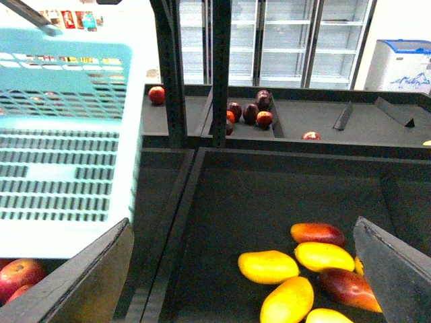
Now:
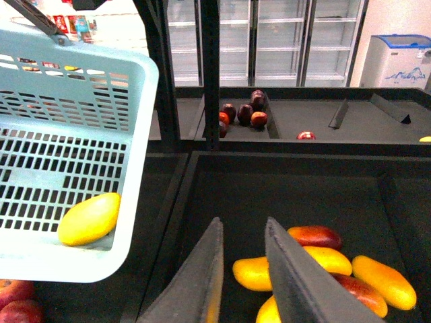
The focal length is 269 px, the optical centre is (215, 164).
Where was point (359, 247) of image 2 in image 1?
hidden
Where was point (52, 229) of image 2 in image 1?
[68, 218]
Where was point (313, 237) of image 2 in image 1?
[317, 234]
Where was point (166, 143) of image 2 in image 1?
[173, 139]
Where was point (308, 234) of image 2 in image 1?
[313, 231]
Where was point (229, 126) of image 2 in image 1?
[235, 125]
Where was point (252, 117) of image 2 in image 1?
[258, 116]
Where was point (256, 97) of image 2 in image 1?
[261, 96]
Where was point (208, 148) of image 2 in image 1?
[214, 145]
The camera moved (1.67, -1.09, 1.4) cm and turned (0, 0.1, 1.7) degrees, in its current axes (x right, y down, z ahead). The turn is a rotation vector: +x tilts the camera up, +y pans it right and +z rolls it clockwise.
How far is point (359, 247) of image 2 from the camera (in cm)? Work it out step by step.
In image 1: hidden, so can't triangulate
Estimated depth ≈ 59.6 cm
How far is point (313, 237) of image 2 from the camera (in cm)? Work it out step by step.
In image 1: (317, 234)
Lens distortion: small
With the camera's turn undone = (317, 234) rotated by (0, -0.1, -1.7) degrees = (318, 231)
Shift in y = 231 − 237 = -6 px, too small to triangulate
Estimated depth ≈ 57.4 cm
